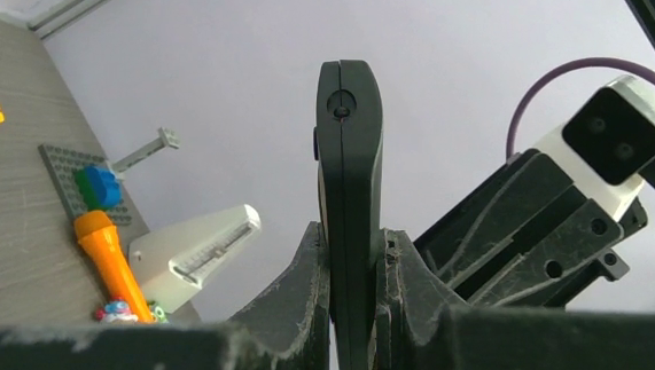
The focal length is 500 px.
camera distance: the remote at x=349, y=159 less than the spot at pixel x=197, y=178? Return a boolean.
true
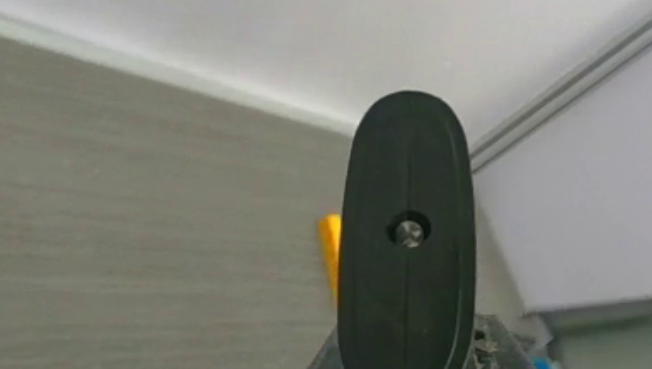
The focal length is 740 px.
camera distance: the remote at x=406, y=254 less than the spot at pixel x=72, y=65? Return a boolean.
true
